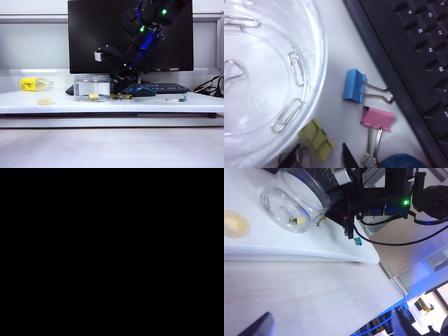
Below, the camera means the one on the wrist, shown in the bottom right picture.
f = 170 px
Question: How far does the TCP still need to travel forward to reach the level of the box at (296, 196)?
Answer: about 18.9 cm

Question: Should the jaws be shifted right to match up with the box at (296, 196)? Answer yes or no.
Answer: no

